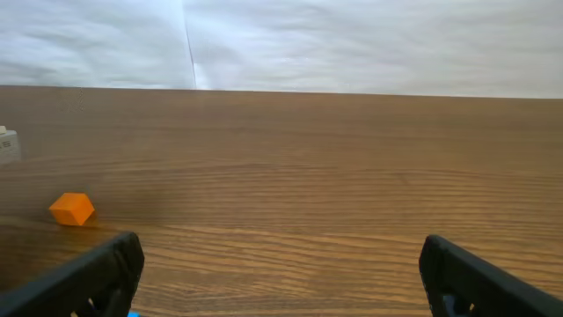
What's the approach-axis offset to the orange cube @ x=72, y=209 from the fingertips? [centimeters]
17.6
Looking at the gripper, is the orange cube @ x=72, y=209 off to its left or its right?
left
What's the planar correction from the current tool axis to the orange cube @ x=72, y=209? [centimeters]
23.3 to the left and 12.2 down
